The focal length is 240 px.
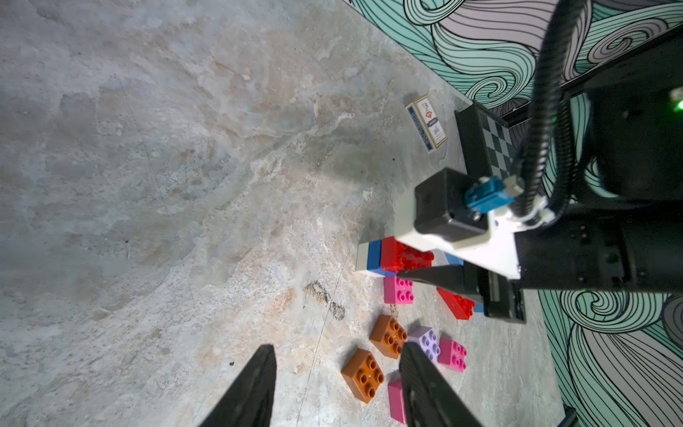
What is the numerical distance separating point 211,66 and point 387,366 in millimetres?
361

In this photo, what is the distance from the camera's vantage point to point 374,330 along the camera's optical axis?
278 mm

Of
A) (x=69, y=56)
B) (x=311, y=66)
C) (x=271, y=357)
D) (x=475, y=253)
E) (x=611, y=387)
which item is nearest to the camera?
(x=271, y=357)

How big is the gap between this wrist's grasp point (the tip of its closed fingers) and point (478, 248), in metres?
0.112

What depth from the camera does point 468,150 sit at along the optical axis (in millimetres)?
541

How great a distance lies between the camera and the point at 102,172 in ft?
0.577

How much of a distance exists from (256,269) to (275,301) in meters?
0.034

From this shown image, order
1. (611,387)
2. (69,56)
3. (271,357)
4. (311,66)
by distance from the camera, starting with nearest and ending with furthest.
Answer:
(271,357), (69,56), (311,66), (611,387)

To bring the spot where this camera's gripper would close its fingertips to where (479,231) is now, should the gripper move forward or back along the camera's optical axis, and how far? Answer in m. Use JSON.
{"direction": "forward", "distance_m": 0.042}

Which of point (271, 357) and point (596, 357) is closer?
point (271, 357)

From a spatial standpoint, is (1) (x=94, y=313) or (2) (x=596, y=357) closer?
(1) (x=94, y=313)

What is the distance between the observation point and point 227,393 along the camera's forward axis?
69 mm

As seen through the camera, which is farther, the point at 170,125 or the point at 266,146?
the point at 266,146

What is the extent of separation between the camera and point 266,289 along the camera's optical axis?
0.732ft

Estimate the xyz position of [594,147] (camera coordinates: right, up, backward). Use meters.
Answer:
(0.159, 0.041, -0.148)

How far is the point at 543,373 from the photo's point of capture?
1.769 ft

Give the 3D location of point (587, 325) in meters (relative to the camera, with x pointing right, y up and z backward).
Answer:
(0.618, -0.249, -0.588)

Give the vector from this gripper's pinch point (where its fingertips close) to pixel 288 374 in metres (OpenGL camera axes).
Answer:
(-0.044, -0.083, -0.122)

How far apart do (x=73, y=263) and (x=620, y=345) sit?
3.087ft

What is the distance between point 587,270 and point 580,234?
23 millimetres

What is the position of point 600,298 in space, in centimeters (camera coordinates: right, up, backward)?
(63.2, -18.2, -57.1)

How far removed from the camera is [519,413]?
17.21 inches

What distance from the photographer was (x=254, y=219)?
0.760 ft

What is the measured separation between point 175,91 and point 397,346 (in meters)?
0.328

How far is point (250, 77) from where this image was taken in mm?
265

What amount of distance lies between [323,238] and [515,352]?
49.3cm

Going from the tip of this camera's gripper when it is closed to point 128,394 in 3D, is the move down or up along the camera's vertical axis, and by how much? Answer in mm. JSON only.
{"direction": "down", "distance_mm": 59}
